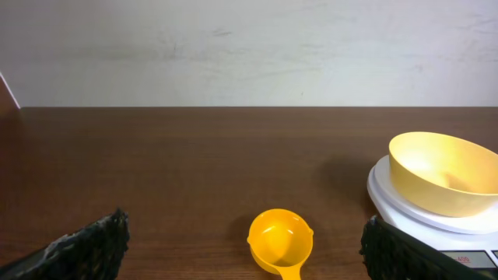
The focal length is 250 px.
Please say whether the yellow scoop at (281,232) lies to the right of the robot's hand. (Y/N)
Y
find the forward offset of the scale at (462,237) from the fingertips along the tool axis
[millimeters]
around 121 mm
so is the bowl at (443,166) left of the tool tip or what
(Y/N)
N
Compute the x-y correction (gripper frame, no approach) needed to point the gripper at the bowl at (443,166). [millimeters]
right: 257 mm; down: 104 mm
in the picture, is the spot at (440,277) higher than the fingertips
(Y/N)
N
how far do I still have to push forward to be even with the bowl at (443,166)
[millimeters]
around 211 mm
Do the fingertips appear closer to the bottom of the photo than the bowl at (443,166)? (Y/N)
Y
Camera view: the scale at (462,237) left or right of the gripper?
right
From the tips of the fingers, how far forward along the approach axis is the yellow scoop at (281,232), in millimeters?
around 134 mm
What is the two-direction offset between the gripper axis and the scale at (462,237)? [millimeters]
right: 225 mm; down: 136 mm
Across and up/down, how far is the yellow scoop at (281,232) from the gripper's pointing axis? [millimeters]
right: 36 mm; down: 142 mm
